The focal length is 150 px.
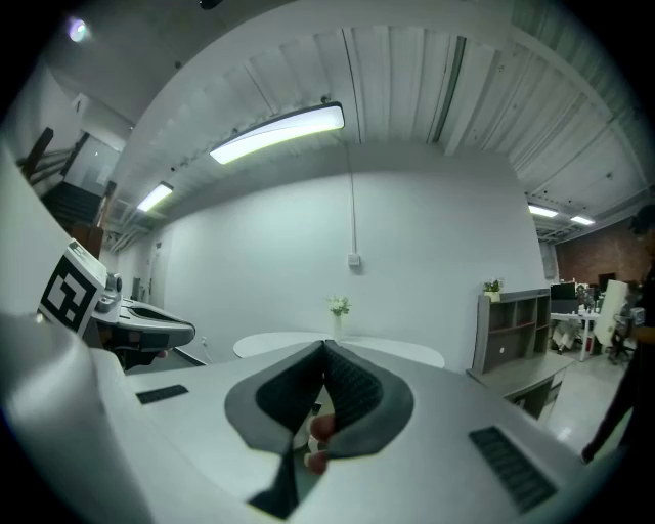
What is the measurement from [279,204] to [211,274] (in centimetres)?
107.5

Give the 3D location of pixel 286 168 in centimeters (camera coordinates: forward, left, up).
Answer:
(139.8, 42.7, 96.8)

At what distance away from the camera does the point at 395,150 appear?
3.799ft

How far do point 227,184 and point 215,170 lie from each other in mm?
241

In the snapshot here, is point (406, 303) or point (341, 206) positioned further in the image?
point (341, 206)

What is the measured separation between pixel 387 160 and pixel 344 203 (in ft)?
1.88

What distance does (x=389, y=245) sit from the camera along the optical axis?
1.08 meters

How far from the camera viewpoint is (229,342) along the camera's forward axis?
4.245 ft

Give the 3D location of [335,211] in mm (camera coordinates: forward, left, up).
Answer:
(1215, -57, 424)

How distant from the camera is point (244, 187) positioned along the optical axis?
4.912 ft

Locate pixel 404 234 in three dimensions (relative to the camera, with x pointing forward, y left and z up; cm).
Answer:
(105.7, -56.2, 21.1)

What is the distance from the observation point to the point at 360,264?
1110mm

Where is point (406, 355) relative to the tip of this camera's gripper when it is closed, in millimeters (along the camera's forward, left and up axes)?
(561, -405, -413)

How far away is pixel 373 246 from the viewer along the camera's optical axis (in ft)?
3.63

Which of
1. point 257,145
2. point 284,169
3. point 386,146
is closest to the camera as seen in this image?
point 257,145

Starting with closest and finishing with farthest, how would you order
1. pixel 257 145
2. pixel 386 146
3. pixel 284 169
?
pixel 257 145
pixel 386 146
pixel 284 169

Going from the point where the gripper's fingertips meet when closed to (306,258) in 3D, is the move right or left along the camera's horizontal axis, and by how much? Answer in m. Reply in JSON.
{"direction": "left", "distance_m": 0.165}

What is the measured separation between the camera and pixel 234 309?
1.32 m

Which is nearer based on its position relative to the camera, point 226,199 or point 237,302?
point 237,302

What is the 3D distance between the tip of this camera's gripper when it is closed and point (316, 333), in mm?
1107

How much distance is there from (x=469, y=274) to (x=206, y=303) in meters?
2.46

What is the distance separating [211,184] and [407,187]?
233.8cm

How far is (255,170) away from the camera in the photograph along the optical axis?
4.907ft

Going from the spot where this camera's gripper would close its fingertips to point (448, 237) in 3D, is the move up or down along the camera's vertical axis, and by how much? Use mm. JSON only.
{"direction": "up", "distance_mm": 243}

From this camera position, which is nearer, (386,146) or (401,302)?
(401,302)

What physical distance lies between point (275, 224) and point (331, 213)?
1.672ft

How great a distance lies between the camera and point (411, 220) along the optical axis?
105.5 cm
